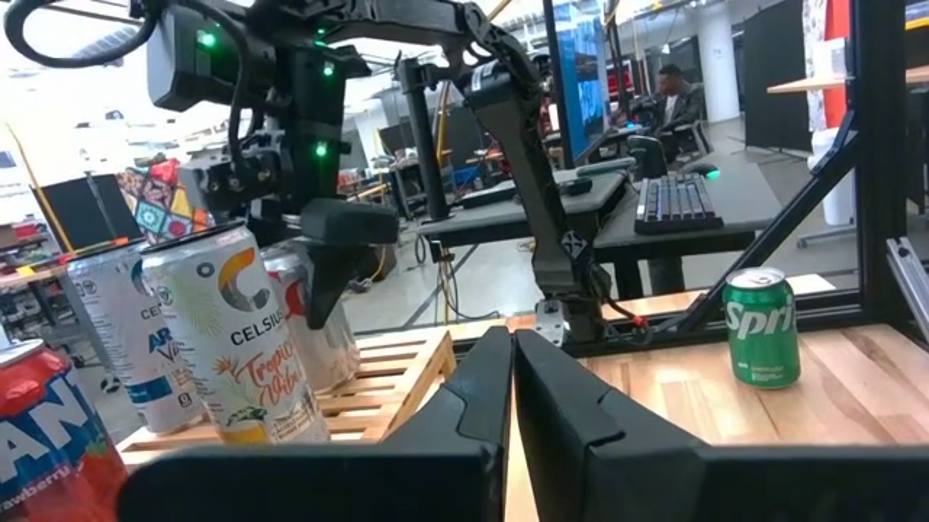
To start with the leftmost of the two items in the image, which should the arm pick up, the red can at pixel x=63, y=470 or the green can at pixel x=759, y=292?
the red can
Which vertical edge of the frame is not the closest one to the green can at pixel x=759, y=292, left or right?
left
